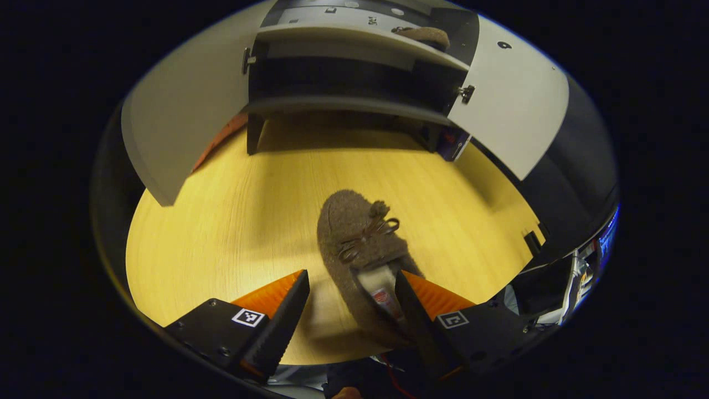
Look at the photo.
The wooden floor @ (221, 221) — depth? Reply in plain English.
20.6 cm, roughly.
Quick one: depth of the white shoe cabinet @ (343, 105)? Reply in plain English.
Its depth is about 27.1 cm.
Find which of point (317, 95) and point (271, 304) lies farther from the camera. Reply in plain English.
I think point (317, 95).
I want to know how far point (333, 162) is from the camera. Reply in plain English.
The camera is 33.4 cm from point (333, 162).
